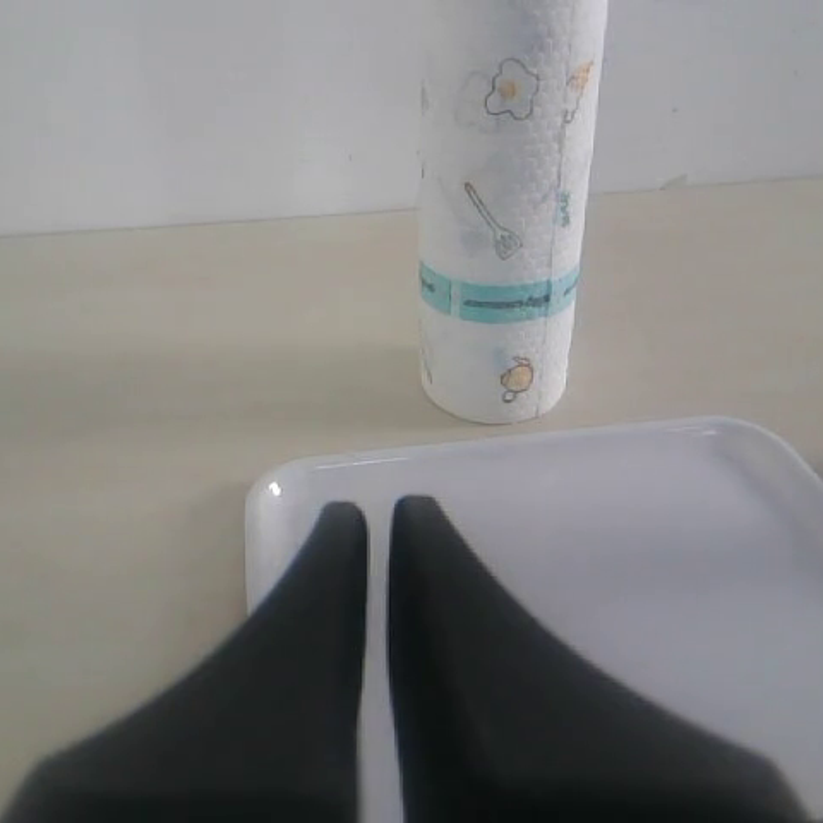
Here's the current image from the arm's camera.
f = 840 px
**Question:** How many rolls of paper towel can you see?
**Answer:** Just one

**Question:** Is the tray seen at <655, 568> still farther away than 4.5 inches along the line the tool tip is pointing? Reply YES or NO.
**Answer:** YES

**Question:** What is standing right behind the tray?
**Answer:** A patterned paper towel roll

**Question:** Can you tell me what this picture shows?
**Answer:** A black two-fingered gripper reaches over a white tray on a light wood-toned surface, with a patterned paper towel roll standing behind it near a pale wall.

